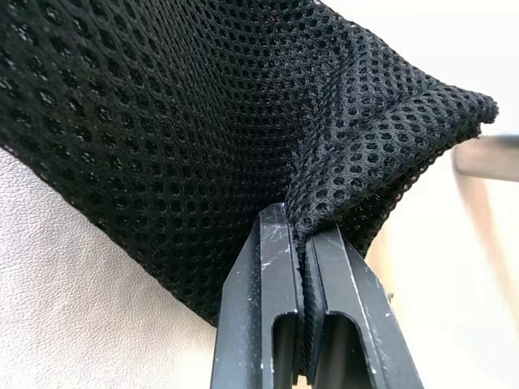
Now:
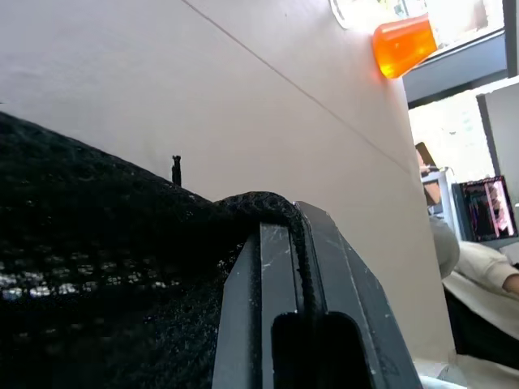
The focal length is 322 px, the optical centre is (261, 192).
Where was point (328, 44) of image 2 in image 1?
out of view
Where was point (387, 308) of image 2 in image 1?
on the gripper
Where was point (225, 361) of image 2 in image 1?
on the gripper
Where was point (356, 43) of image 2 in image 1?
out of view
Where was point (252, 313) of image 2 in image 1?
on the gripper
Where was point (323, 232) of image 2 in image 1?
on the gripper
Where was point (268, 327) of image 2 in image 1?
on the gripper
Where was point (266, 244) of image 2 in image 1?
on the gripper
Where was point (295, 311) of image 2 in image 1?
on the gripper
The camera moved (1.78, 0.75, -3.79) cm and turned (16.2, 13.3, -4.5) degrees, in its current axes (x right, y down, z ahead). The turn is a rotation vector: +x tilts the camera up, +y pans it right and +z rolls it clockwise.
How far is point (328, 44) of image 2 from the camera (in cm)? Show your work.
Same point in image 1: out of view, so can't triangulate
Depth ≈ 40.8 cm
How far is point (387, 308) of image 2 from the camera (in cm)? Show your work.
Same point in image 1: it moves with the camera, so can't triangulate
Depth ≈ 5.6 cm
